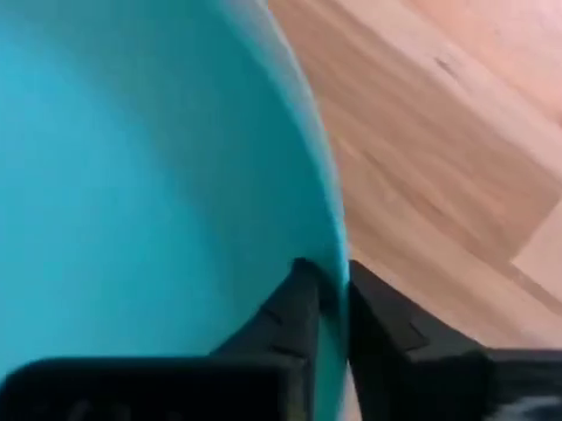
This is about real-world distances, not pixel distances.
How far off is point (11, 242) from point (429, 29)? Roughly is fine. 15 centimetres.
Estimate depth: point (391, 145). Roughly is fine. 13 centimetres.
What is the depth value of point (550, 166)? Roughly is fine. 13 centimetres.
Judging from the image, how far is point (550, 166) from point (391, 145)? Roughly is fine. 6 centimetres.
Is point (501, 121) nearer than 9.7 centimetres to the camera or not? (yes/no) No.
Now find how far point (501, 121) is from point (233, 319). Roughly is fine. 11 centimetres.
